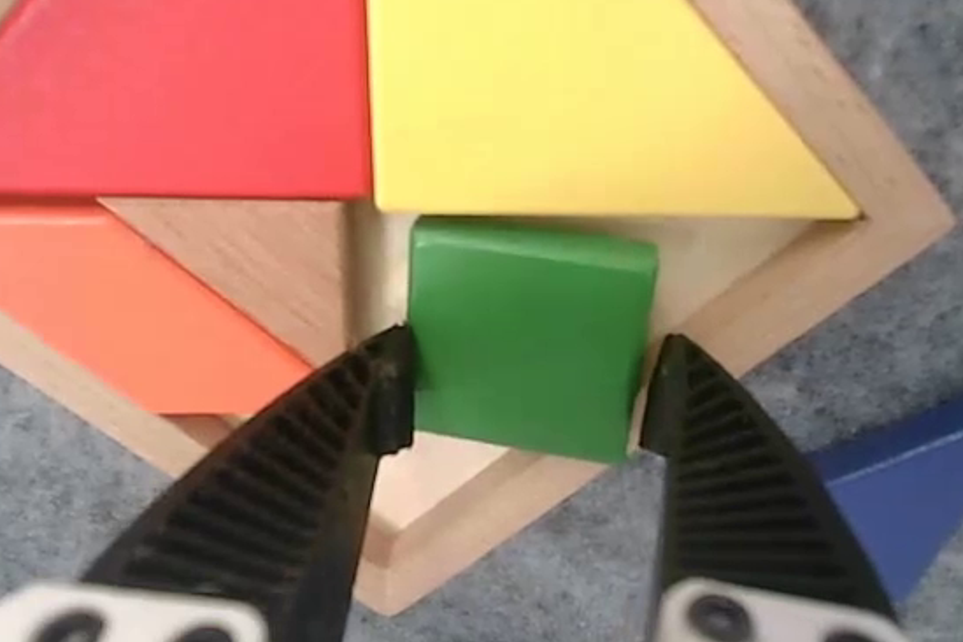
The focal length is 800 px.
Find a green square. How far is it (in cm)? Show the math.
Position in the image: (527, 306)
Opposite edges: (407, 322), (645, 354)
Size in the image = sqrt((645 - 407)^2 + (354 - 322)^2) = 240 px
True size: about 3.6 cm
Distance from the camera = focal length * true size / size in the image = 800 * 3.6 / 240 = 12.0 cm
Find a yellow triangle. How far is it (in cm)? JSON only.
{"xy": [553, 37], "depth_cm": 10.8}
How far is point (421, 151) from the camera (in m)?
0.114
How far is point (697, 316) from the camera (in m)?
0.135
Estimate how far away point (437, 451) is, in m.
0.150
